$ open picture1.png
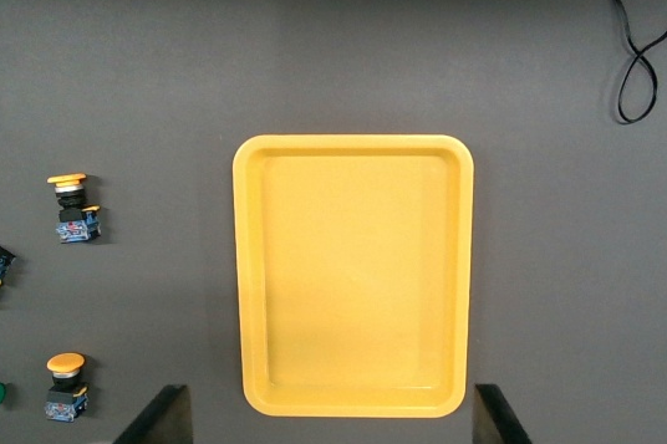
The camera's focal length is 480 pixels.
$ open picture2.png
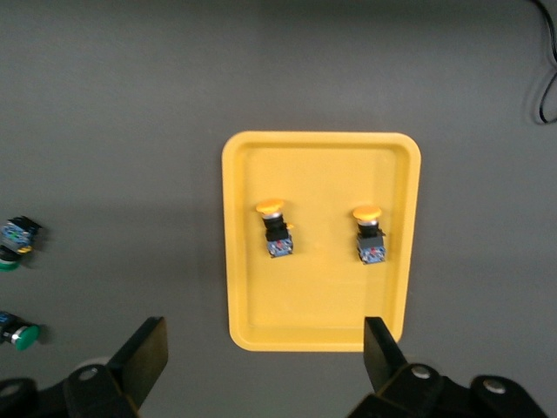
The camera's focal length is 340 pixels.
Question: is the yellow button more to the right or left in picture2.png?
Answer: right

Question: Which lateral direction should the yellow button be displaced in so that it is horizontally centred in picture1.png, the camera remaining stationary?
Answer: right

